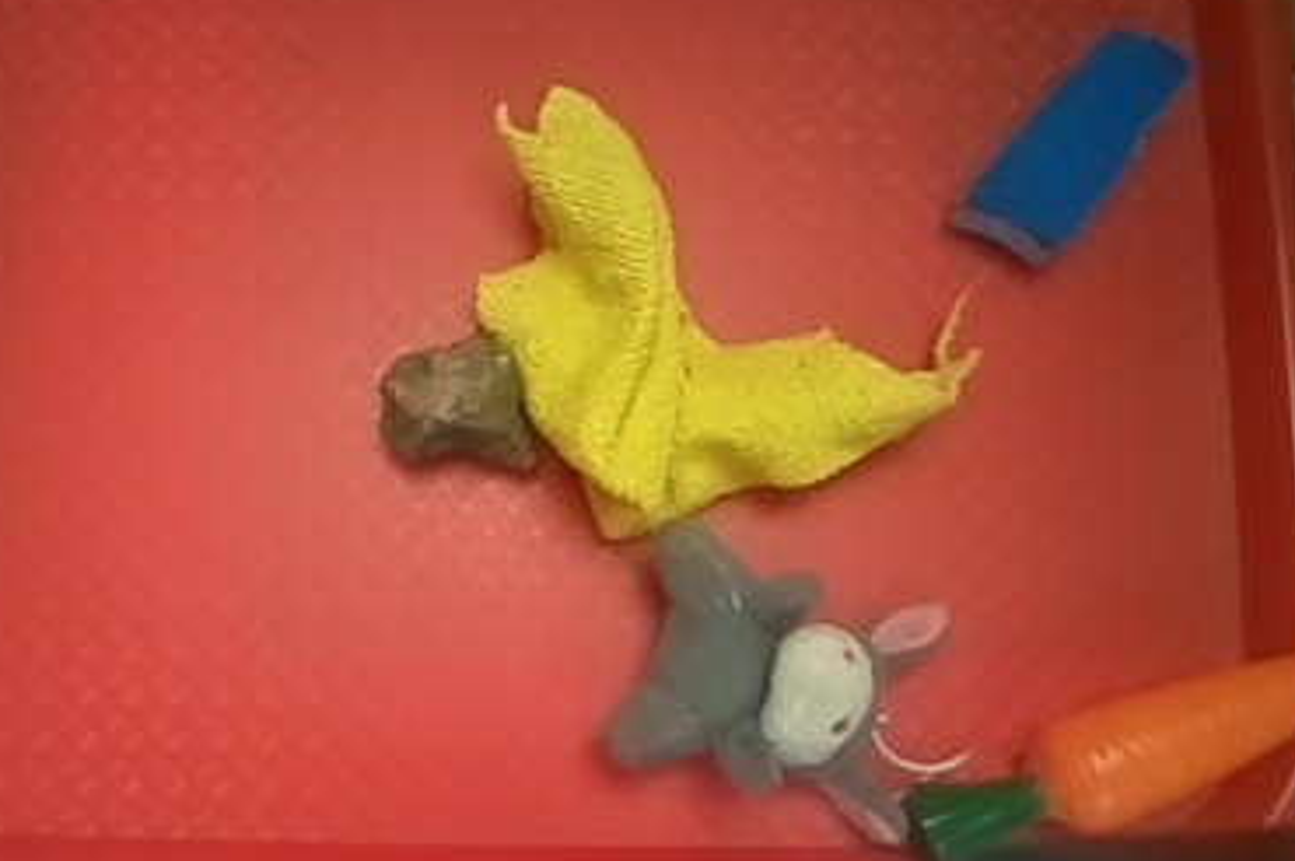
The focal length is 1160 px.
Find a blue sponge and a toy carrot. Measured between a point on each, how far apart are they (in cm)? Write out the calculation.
Blue sponge: pixel (1072, 141), depth: about 29.2 cm
Toy carrot: pixel (1177, 743), depth: about 27.4 cm
Offset across the image: about 15.5 cm
Depth offset = 29.2 - 27.4 = 1.8 cm
Total distance = sqrt(offset across the image^2 + depth offset^2) = sqrt(15.5^2 + 1.8^2) = 15.6 cm
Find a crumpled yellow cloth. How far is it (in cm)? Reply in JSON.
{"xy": [670, 348], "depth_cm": 27.4}
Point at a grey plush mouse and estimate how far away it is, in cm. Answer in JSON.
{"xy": [775, 680], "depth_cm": 26.4}
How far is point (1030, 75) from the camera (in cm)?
31.0
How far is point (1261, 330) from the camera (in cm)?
29.6
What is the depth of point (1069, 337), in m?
0.303
